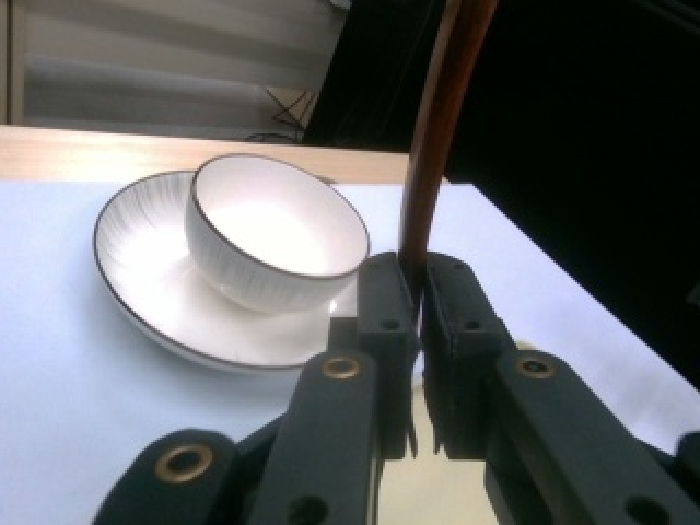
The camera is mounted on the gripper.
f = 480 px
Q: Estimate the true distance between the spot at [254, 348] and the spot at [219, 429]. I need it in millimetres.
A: 53 millimetres
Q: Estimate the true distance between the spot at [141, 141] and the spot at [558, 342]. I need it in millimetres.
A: 447 millimetres
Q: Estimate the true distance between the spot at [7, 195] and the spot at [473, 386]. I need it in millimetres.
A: 335 millimetres
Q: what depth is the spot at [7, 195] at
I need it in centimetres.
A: 30.4 centimetres
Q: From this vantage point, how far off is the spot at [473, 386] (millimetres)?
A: 74 millimetres
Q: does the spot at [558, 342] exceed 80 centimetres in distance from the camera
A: No
